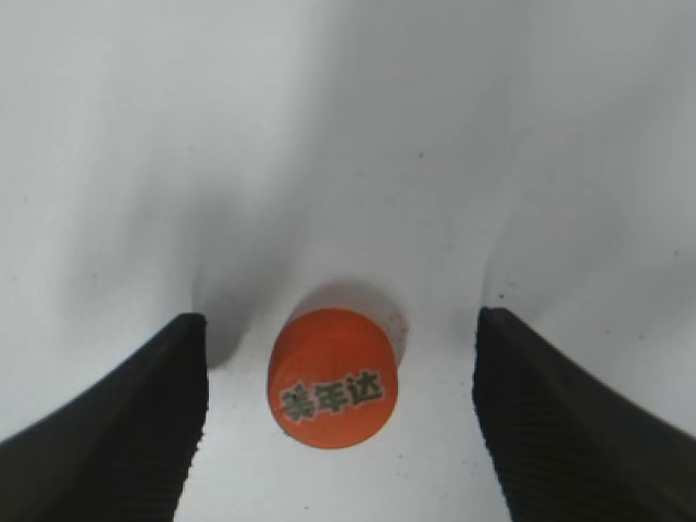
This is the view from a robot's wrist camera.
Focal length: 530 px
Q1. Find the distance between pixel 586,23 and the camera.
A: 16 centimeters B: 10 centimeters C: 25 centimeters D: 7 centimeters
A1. B

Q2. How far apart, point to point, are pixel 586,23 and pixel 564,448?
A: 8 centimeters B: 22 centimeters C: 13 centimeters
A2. A

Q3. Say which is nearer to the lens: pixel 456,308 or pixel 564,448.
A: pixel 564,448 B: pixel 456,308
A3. A

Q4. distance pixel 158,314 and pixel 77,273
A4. 2 centimeters

